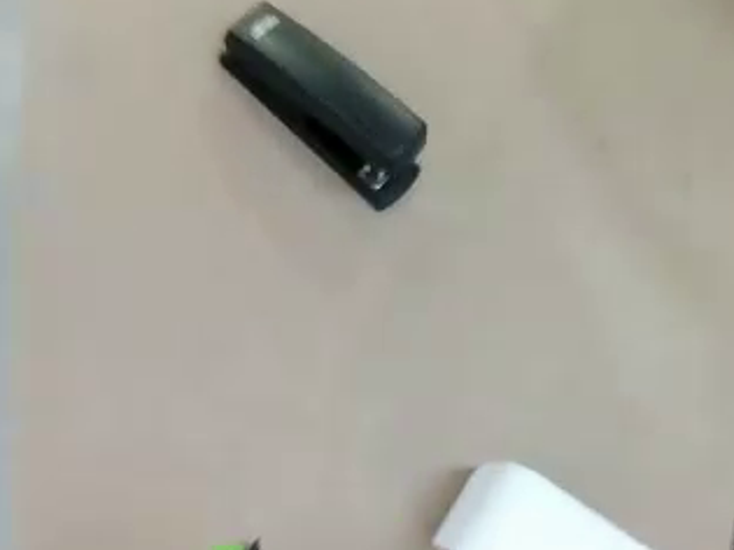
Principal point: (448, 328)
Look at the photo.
<question>I need the 3D location of the stapler in the camera's coordinate frame (x right, y up, z backward). What is it in centimeters?</question>
<answer>(-5.7, 10.6, -38.8)</answer>
